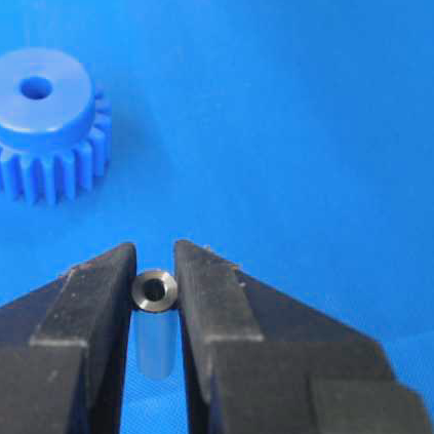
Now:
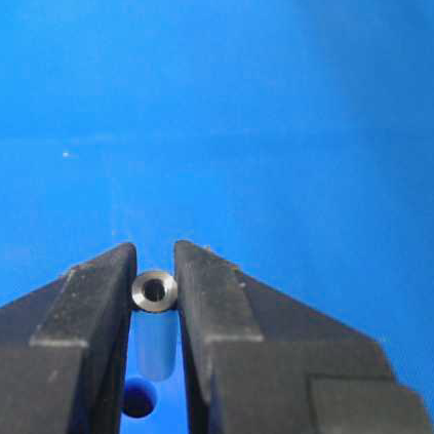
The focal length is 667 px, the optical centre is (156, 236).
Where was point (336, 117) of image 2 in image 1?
out of view
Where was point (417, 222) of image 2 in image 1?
[269, 13]
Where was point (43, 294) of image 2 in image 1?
on the gripper
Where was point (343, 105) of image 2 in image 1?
out of view
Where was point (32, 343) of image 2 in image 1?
on the gripper
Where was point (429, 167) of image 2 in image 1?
out of view
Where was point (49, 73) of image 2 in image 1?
out of view
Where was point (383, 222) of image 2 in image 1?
[242, 14]
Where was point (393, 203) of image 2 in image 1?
[251, 2]
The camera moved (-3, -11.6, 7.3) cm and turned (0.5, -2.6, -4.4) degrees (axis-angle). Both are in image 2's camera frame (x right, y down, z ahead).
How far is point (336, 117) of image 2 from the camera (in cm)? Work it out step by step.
Same point in image 1: out of view, so can't triangulate
Depth ≈ 35.4 cm
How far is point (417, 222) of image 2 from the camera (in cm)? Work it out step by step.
Same point in image 1: (269, 13)
Lens distortion: small
Corrected for the turn = (269, 13) rotated by (-0.5, 2.6, 4.4) degrees = (317, 28)
Disparity in y = 28 - 222 = -194 px
Pixels from centre = 28 - 236 = -208 px
Depth = (focal length × move down - pixels from centre × move ahead) / disparity = (667 × (-11.6) - (-208) × 7.3) / (-194) = (-7737.2 - (-1518.4)) / (-194) = -6218.8 / (-194) = 32.1 cm
